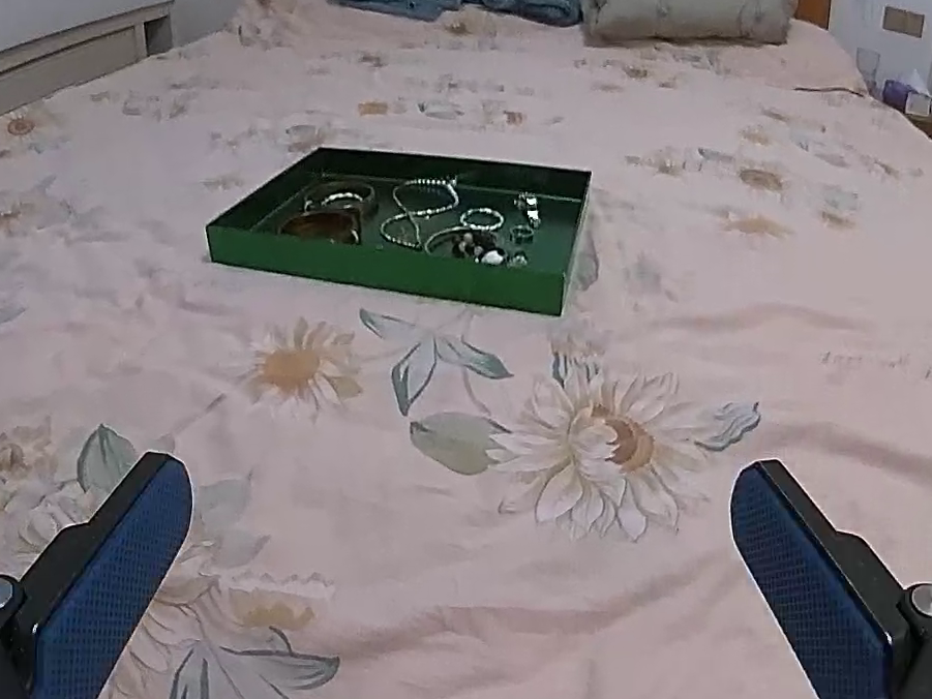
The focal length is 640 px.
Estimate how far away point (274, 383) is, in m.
0.38
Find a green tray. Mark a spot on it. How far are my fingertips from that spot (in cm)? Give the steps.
Where the fingertips would meet: pixel (467, 449), depth ~ 12.9 cm
Green tray: pixel (243, 237), depth ~ 49.9 cm
Ahead = object depth - fingertip depth = 49.9 - 12.9 = 37.0 cm
Right of the fingertips ~ -17.9 cm
Down from the fingertips ~ -6.6 cm
Distance = sqrt(ahead**2 + right**2 + down**2) = sqrt(37.0**2 + (-17.9)**2 + (-6.6)**2) = 41.6 cm
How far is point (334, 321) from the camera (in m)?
0.44
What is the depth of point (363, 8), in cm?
159.4
